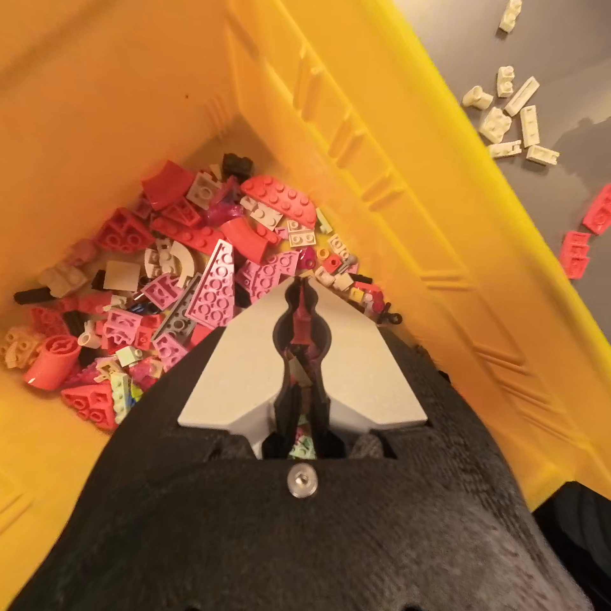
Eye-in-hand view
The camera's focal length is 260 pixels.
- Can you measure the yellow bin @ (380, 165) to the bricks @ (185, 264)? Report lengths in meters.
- Approximately 0.113 meters
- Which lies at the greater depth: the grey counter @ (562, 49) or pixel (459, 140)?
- The grey counter @ (562, 49)
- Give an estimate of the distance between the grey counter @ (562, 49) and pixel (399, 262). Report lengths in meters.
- Approximately 0.200 meters
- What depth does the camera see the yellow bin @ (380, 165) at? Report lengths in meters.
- Approximately 0.092 meters
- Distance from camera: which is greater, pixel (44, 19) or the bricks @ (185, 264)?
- The bricks @ (185, 264)
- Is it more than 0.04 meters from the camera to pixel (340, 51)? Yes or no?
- Yes
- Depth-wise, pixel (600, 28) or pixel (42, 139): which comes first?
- Pixel (42, 139)
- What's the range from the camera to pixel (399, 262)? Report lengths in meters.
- Approximately 0.127 meters
